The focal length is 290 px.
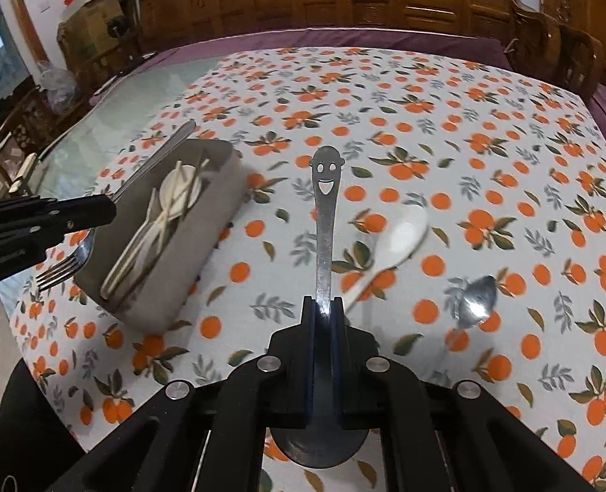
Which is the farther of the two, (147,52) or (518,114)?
(147,52)

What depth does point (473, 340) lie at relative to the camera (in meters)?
0.19

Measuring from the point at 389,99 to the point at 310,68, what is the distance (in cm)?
20.2

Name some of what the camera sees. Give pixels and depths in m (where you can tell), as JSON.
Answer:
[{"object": "tray", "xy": [214, 238], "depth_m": 0.283}, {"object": "smiley-face handle", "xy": [326, 199]}, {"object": "white plastic spoon", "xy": [390, 247], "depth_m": 0.240}, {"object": "small steel spoon", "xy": [475, 299], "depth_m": 0.190}]

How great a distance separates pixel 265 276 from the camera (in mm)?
258

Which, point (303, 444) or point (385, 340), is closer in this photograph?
point (303, 444)

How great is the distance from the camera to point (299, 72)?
1.583 ft

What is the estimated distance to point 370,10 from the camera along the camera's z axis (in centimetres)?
88.1

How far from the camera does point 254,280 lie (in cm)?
25.7

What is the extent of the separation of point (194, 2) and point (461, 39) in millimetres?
1390

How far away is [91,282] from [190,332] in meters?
0.14

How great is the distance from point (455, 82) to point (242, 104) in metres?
0.37

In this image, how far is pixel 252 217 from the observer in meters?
0.30

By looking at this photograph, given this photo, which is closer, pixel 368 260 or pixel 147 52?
pixel 368 260

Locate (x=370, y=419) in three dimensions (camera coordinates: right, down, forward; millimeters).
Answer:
(17, 47, 68)

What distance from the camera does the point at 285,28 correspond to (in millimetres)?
1078

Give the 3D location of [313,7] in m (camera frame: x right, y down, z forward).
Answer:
(0.026, -1.037, 0.963)

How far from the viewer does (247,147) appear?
36.9cm
